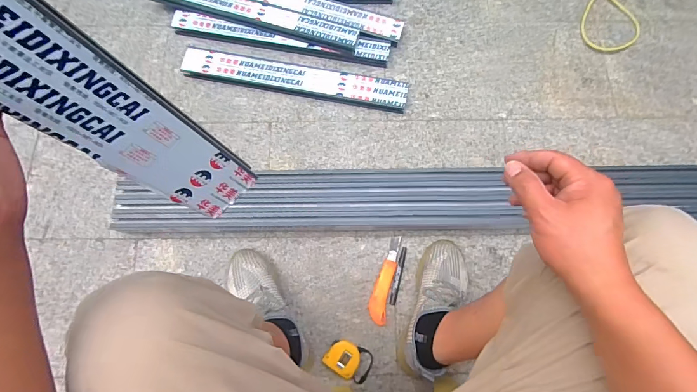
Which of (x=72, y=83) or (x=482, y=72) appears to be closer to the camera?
(x=72, y=83)

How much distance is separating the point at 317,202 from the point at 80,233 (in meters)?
0.558

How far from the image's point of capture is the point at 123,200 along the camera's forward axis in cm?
83.8

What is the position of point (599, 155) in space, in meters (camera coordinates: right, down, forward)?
(0.628, -0.101, 0.925)

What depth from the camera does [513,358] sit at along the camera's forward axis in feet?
1.403

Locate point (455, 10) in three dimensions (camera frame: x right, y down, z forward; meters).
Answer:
(0.304, -0.527, 1.049)

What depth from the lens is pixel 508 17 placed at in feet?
3.419

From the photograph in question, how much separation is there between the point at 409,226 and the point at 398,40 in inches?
20.38

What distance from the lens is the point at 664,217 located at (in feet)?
1.238

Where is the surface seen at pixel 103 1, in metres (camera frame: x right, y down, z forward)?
(-0.698, -0.553, 1.052)

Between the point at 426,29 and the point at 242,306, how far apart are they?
0.919m

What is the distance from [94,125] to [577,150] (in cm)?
100.5

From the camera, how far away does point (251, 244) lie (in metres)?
0.862

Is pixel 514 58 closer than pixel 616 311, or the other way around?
pixel 616 311

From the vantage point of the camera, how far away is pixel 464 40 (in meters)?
1.019

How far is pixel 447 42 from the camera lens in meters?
1.020

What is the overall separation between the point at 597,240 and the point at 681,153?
872 millimetres

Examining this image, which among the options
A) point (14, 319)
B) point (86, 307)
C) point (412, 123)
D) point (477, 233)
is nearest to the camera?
point (14, 319)

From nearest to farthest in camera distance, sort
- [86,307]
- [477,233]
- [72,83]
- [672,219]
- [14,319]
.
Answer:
[14,319] < [72,83] < [86,307] < [672,219] < [477,233]

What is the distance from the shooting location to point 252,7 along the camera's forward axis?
0.982 meters

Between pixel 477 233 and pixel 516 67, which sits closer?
pixel 477 233

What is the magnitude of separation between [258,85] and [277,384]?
2.622 feet

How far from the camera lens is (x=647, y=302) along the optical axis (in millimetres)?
312
